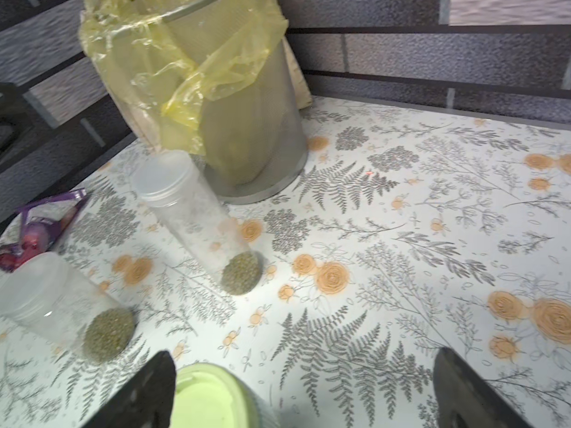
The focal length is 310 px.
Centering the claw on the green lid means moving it 5.0 cm to the left and 10.3 cm down.
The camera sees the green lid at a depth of 17.6 cm.
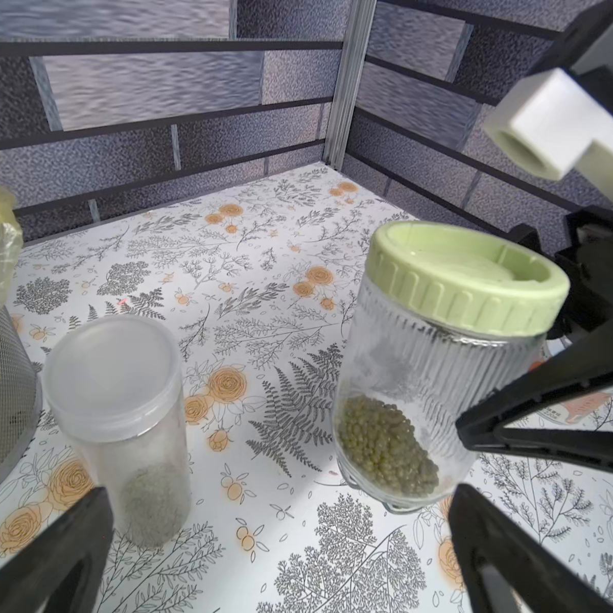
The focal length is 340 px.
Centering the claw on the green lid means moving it 7.0 cm to the right and 3.9 cm up.
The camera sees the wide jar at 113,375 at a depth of 14.4 cm.
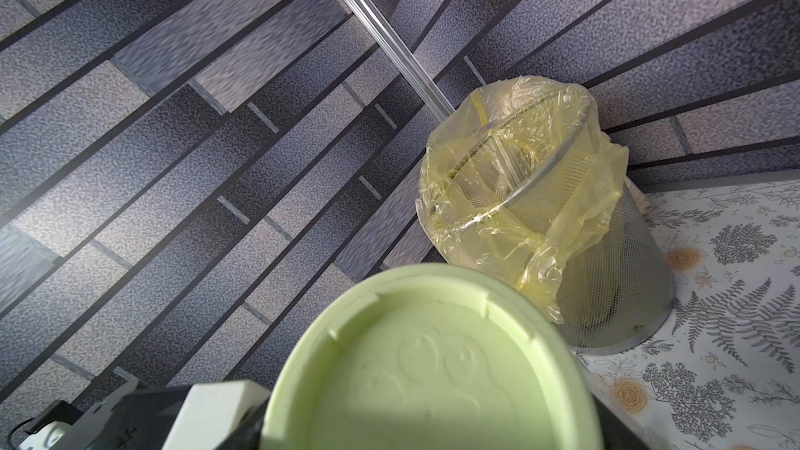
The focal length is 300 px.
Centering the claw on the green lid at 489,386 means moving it 1.6 cm to the right and 1.6 cm up.
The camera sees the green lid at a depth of 8.0 cm.
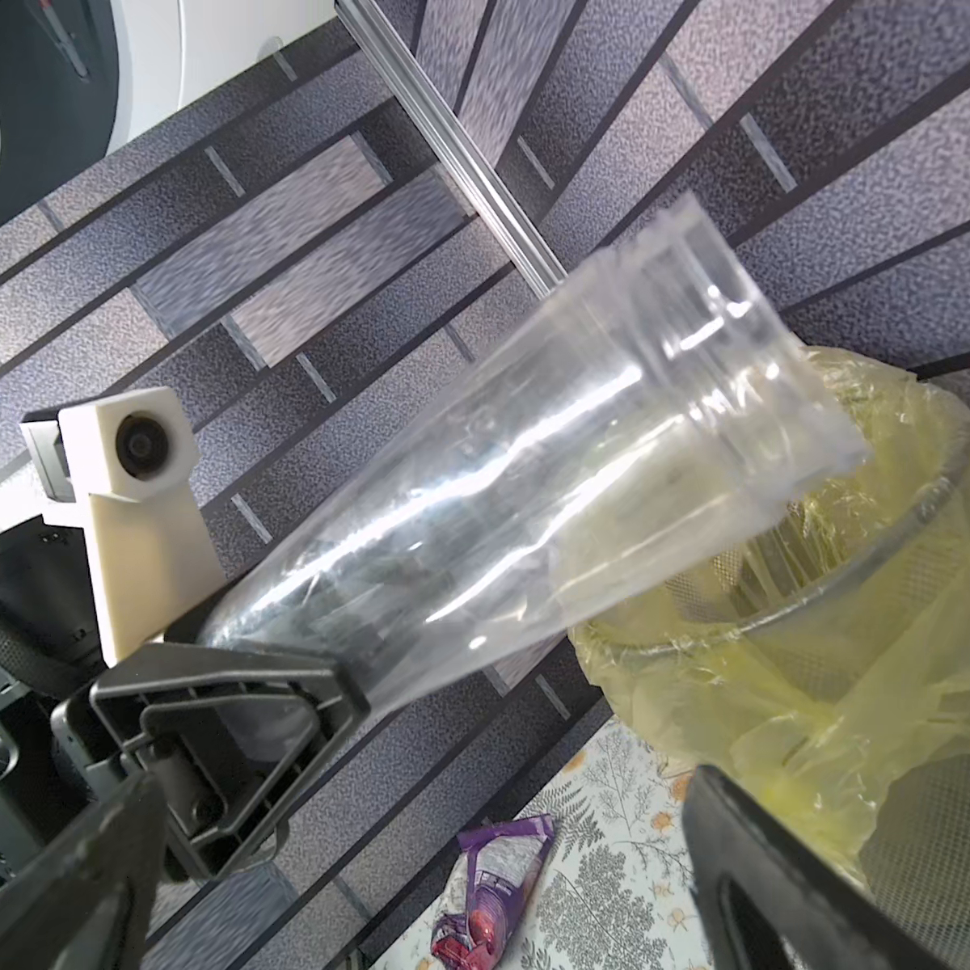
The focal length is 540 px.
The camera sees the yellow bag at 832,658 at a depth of 24.0 cm.
